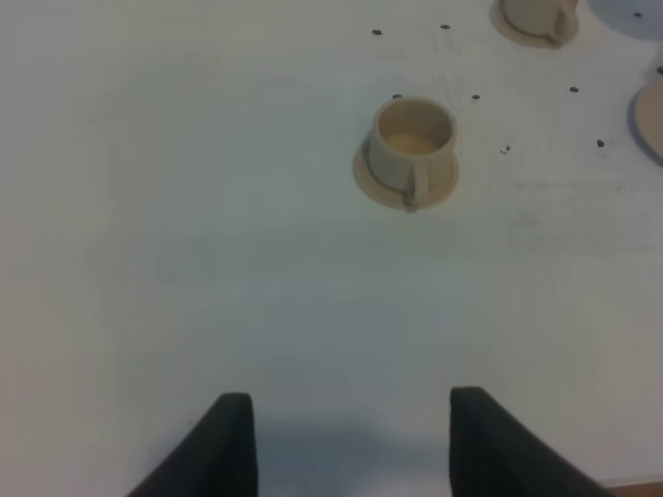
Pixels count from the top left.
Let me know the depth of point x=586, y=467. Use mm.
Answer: Roughly 311 mm from the viewpoint.
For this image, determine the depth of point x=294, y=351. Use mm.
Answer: Roughly 339 mm.
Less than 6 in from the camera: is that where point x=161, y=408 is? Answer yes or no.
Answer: No.
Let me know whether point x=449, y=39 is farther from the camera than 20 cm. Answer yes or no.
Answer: Yes.
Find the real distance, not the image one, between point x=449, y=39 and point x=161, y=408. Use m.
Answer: Approximately 0.351 m.
